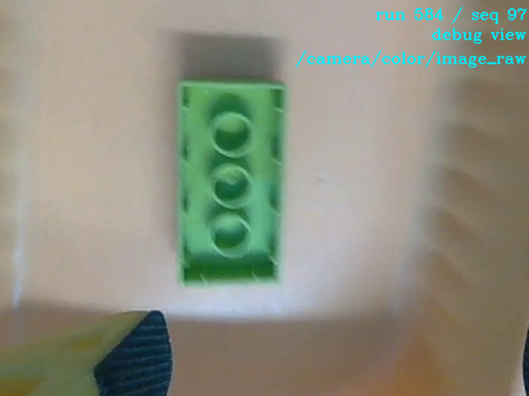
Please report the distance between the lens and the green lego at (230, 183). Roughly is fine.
7 inches.
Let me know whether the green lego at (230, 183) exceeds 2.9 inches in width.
No.
